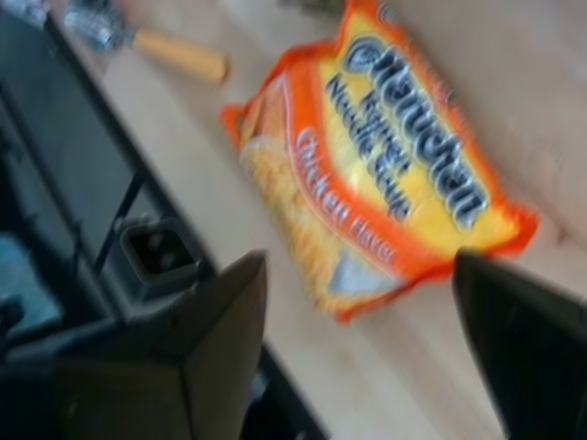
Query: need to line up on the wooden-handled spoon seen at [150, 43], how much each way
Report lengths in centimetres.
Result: That's 14 cm left and 6 cm up.
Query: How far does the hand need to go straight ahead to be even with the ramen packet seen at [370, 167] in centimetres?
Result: The ramen packet seen at [370, 167]: 8 cm.
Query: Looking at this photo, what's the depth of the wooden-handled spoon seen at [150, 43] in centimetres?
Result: Somewhere near 31 cm.
